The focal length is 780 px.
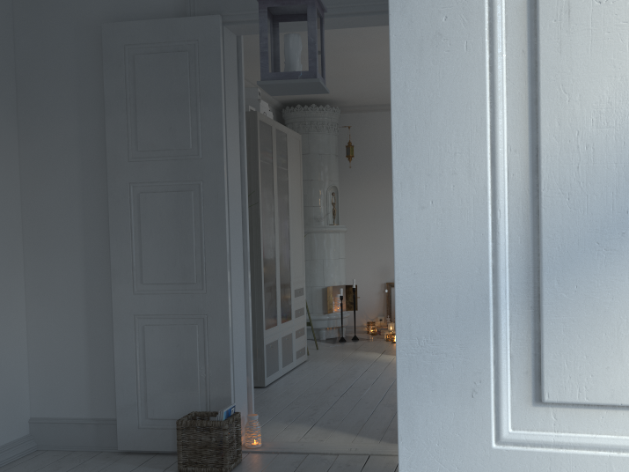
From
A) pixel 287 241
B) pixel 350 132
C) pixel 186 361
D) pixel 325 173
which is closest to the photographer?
pixel 186 361

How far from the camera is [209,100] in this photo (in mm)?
4217

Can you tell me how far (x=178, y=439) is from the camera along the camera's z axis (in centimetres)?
393

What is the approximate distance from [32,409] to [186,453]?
1.15 meters

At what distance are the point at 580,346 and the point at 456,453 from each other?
204 mm

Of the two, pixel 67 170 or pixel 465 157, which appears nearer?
pixel 465 157

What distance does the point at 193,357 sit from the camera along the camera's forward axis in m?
4.24

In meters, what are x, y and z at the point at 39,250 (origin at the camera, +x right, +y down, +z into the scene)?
(-1.55, 0.09, 4.53)

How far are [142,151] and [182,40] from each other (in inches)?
24.6

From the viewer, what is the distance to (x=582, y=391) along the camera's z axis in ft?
2.94

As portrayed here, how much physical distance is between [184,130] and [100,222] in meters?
0.72

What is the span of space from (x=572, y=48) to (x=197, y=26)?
3566 millimetres

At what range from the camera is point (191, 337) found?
167 inches

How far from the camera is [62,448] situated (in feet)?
14.7

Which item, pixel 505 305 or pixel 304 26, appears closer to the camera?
pixel 505 305

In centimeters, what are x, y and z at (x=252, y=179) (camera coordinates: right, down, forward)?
(-48, -44, 618)

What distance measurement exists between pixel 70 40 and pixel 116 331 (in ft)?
5.36

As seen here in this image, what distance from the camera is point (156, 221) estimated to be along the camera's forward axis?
14.1 feet

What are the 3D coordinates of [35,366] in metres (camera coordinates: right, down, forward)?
(-1.59, 0.75, 4.54)

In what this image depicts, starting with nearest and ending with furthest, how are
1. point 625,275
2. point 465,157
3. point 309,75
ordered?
point 625,275
point 465,157
point 309,75

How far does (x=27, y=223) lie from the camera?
4.54 m

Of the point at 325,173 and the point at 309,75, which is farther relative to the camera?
the point at 325,173

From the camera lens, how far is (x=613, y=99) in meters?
0.88
